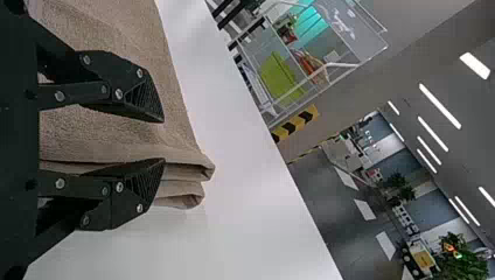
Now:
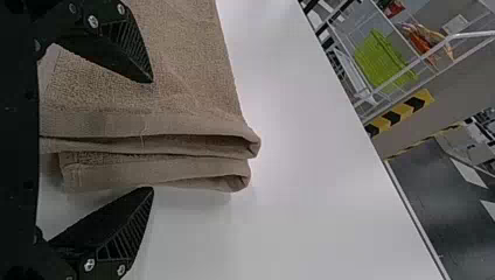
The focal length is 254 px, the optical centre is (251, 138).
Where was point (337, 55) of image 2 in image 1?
[245, 71]
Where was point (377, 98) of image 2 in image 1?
[277, 110]
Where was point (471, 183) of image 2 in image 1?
[347, 186]
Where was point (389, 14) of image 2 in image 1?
[285, 41]
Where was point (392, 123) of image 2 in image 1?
[290, 132]
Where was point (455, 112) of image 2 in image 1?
[334, 125]
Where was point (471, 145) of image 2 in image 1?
[347, 155]
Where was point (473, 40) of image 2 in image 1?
[341, 69]
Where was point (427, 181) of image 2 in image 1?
[317, 184]
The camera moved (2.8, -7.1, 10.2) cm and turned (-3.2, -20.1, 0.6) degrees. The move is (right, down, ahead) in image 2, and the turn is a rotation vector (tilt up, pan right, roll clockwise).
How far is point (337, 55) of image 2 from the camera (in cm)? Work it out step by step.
Match in image 1: (245, 71)
Lens distortion: small
Corrected for the turn = (245, 71) rotated by (3.2, 20.1, -0.6) degrees = (337, 51)
Shift in y = 51 − 55 = -4 px, too small to triangulate
Depth by eye ≈ 211.1 cm
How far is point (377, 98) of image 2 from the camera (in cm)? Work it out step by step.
Match in image 1: (277, 110)
Lens distortion: small
Corrected for the turn = (277, 110) rotated by (3.2, 20.1, -0.6) degrees = (375, 91)
Shift in y = 91 − 98 = -7 px, too small to triangulate
Depth by eye ≈ 194.1 cm
